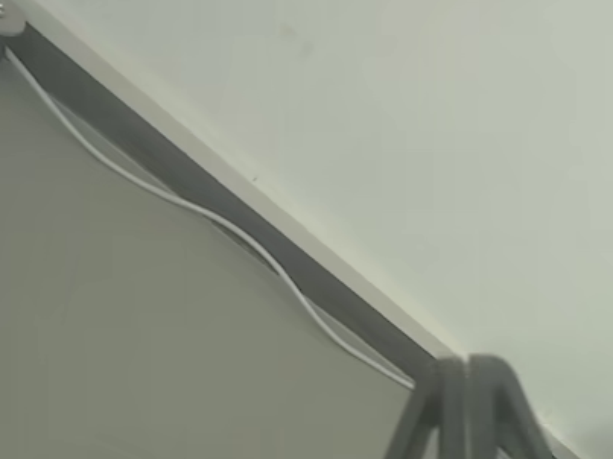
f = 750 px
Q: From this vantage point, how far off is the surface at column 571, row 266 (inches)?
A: 27.9 inches.
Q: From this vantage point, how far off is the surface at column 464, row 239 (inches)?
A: 29.0 inches.
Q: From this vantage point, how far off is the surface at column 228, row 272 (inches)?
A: 30.8 inches.
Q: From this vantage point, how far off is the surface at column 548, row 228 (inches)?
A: 27.4 inches.
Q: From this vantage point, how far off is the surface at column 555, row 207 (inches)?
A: 26.8 inches.
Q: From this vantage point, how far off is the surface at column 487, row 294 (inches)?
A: 30.1 inches.
